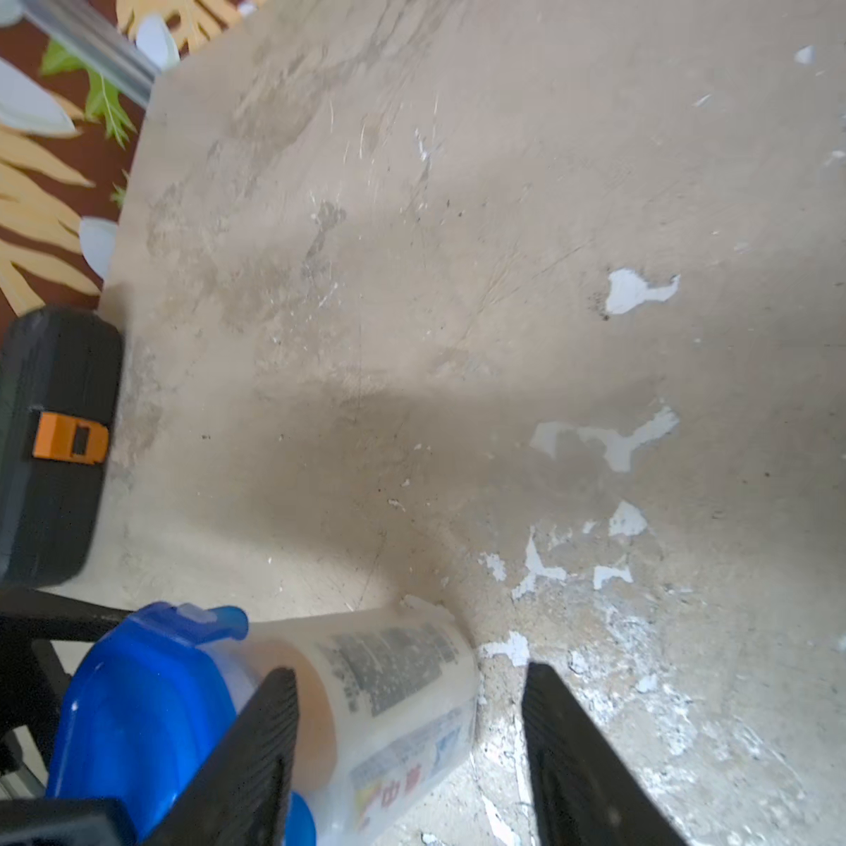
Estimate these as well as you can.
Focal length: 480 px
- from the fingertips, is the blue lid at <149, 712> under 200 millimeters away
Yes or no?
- yes
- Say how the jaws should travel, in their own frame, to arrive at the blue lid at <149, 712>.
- left by 67 millimeters, down by 29 millimeters and forward by 15 millimeters
